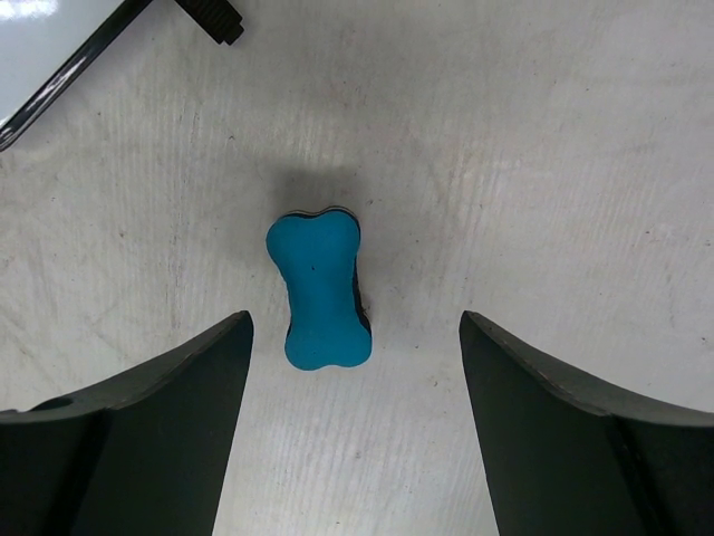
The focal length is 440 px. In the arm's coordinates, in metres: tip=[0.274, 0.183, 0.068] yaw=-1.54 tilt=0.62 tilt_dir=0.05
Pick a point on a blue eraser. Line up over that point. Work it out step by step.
Blue eraser: pixel (314, 248)
Going straight down, the gripper lands at: (356, 289)
Error right in the picture ~ -0.017 m
Error up in the picture ~ 0.019 m
Picture right, in the arm's axes = (cos(yaw), sin(yaw)) = (cos(-1.54), sin(-1.54)) = (0.031, -1.000)
Picture up, in the arm's axes = (-sin(yaw), cos(yaw)) = (1.000, 0.031)
Move = error right * picture right + error up * picture up = -0.017 * (0.031, -1.000) + 0.019 * (1.000, 0.031) = (0.018, 0.018) m
New position = tip + move = (0.274, 0.183) + (0.018, 0.018) = (0.292, 0.201) m
Distance to move = sqrt(0.018**2 + 0.018**2) = 0.025 m
Already lined up (within 0.02 m)? 0.025 >= 0.02, so no
